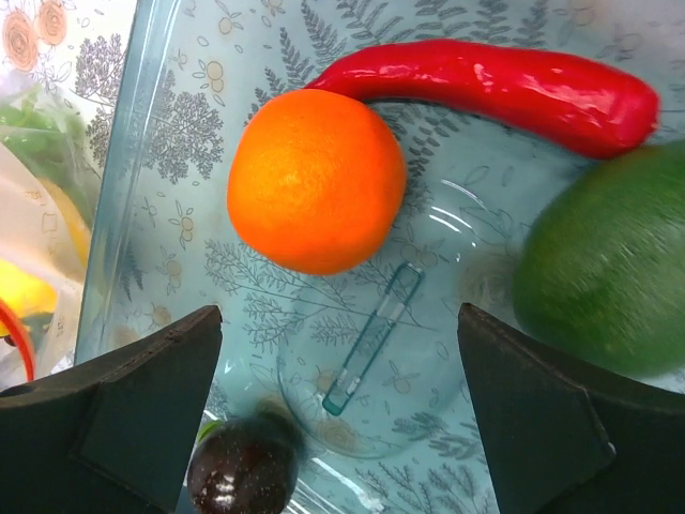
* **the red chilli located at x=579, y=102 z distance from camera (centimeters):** 13.8
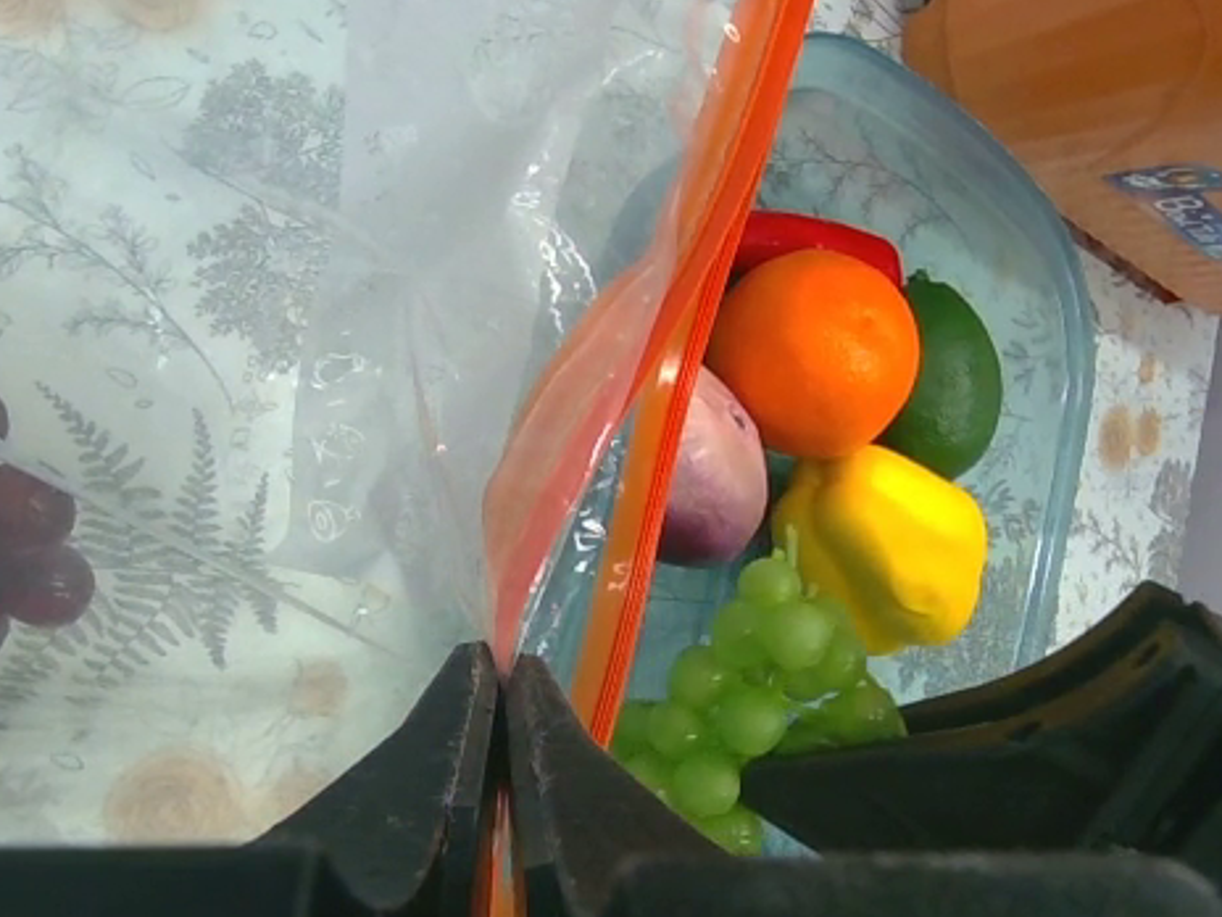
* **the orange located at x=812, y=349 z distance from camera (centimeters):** 34.5
